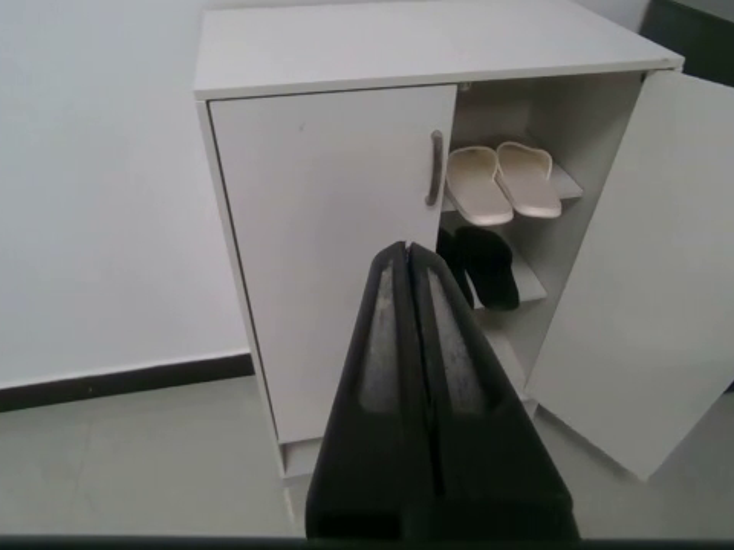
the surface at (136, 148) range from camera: 76.8 centimetres.
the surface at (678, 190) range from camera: 60.1 centimetres.
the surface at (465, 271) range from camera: 90.6 centimetres.
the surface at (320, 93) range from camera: 48.1 centimetres.
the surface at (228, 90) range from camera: 45.5 centimetres.
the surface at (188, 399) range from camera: 111.5 centimetres.
